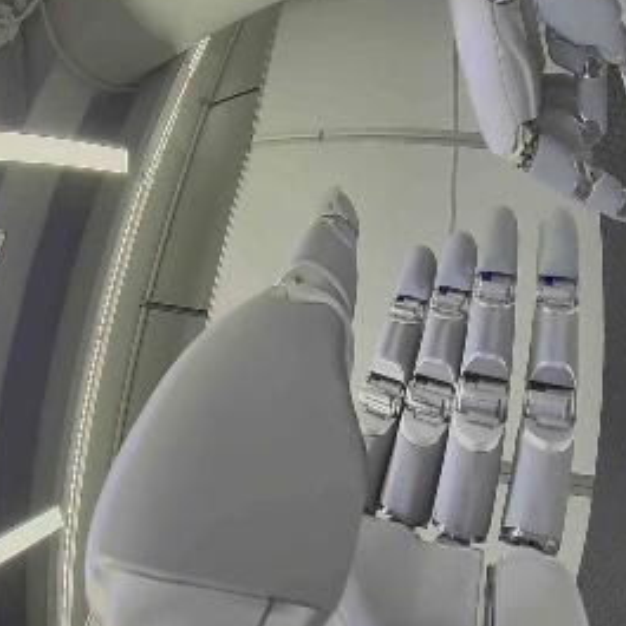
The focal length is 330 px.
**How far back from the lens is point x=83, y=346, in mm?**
I'd estimate 1518 millimetres.

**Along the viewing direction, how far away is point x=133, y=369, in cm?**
The camera is 184.4 centimetres from point x=133, y=369.

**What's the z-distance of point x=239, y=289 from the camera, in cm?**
Around 125.3 centimetres.

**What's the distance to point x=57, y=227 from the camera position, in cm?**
Somewhere near 169.7 centimetres.

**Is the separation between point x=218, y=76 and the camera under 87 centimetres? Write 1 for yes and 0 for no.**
0

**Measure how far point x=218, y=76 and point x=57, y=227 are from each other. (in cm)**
The distance is about 142.5 centimetres.

